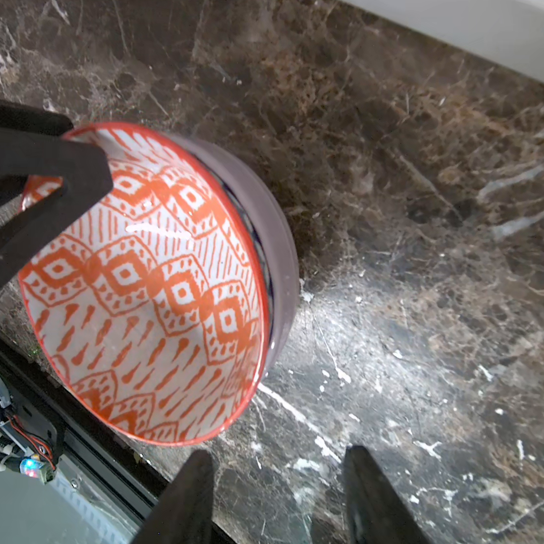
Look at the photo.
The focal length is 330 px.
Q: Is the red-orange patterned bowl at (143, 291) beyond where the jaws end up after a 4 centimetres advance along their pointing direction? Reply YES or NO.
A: YES.
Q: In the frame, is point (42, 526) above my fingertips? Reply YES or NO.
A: NO.
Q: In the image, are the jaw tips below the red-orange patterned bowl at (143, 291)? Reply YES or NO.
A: YES.
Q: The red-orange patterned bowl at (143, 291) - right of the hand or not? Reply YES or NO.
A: NO.
